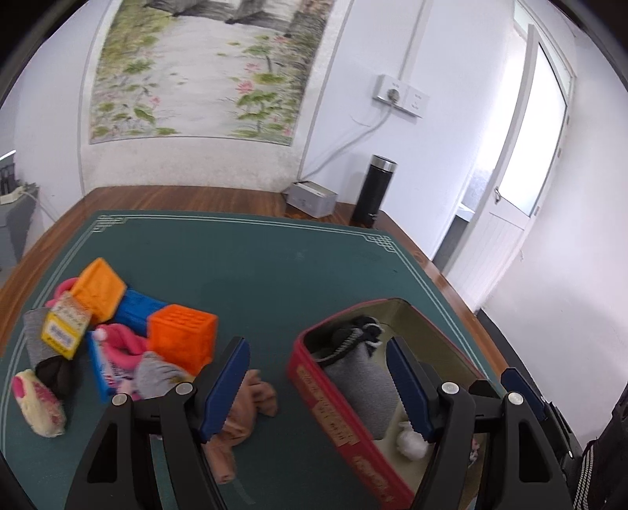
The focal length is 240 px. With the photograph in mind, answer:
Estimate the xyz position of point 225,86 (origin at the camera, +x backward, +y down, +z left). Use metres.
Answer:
(-0.449, -0.493, 0.240)

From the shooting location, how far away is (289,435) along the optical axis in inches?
7.68

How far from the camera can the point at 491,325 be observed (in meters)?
1.386

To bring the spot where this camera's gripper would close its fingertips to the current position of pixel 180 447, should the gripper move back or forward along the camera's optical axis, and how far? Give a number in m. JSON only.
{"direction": "back", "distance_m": 0.085}

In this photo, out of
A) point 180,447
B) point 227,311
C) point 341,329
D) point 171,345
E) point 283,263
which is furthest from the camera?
point 283,263

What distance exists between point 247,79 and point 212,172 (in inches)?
11.22

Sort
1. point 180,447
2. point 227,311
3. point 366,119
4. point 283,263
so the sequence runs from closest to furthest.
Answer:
point 180,447 < point 227,311 < point 283,263 < point 366,119

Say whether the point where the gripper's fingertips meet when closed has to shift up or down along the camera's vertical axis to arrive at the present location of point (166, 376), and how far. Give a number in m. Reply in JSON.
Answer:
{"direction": "down", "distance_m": 0.041}

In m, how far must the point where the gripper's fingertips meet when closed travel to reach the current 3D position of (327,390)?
0.087

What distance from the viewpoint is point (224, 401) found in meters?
0.077

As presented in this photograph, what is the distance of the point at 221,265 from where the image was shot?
361mm

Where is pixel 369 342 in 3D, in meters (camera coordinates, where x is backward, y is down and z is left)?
(-0.258, 0.075, -0.059)

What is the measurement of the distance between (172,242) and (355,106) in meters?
0.595

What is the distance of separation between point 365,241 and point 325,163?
285 millimetres

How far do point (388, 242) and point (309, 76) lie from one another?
0.501 metres

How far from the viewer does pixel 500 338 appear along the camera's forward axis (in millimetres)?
1292

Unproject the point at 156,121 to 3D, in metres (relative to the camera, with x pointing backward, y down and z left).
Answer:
(-0.446, -0.421, 0.437)

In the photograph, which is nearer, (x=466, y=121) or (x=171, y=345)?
(x=171, y=345)

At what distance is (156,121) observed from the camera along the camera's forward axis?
1.458ft

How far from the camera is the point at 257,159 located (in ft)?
1.994

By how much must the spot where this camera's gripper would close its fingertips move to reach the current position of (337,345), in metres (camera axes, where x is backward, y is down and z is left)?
(-0.099, 0.033, -0.020)

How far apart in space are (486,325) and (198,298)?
70.60 inches

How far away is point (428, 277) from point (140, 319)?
53.8 centimetres

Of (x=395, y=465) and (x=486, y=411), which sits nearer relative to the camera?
(x=486, y=411)

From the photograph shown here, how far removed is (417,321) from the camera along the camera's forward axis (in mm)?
302

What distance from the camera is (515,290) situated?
122.4 cm

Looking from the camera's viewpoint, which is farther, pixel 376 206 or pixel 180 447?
pixel 376 206
